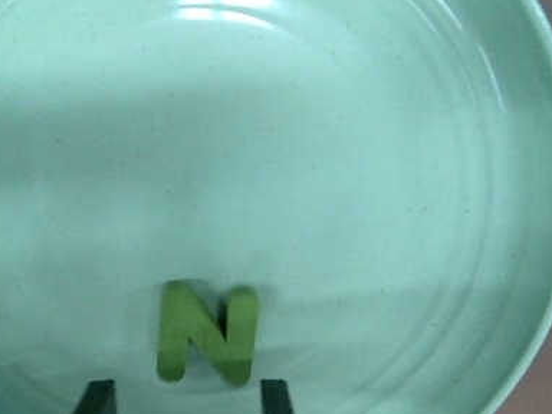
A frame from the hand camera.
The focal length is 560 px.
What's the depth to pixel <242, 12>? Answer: Roughly 14.5cm.
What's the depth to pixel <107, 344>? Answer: Roughly 17.0cm.
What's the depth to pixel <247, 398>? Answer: Roughly 18.0cm.
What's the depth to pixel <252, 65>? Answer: Roughly 15.0cm.
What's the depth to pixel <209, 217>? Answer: Roughly 16.2cm.
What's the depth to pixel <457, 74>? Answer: Roughly 15.2cm.
